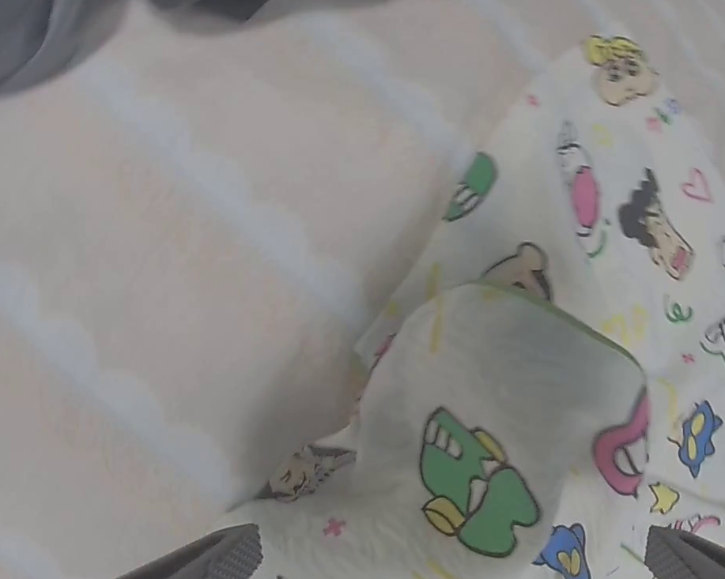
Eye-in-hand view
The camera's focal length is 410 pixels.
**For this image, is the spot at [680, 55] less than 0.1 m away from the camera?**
nope

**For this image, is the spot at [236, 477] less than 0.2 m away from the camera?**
yep

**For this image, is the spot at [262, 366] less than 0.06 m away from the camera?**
nope

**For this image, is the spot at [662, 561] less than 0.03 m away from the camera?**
nope

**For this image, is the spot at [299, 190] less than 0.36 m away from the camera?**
yep

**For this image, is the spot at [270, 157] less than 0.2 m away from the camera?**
yep

